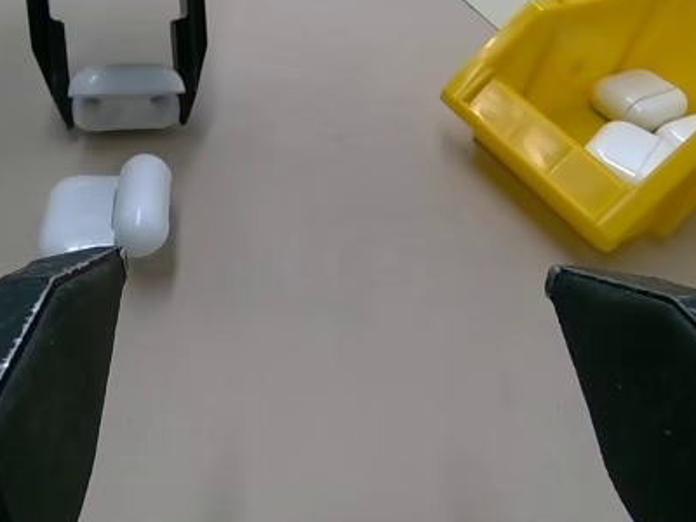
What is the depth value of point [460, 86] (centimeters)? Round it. 33 centimeters
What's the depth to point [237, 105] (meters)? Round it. 0.35 meters
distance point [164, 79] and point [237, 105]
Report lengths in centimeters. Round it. 5 centimeters
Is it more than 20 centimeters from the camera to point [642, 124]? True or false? true
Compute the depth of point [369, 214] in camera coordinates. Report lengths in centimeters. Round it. 32 centimeters
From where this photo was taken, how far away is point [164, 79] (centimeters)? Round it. 31 centimeters
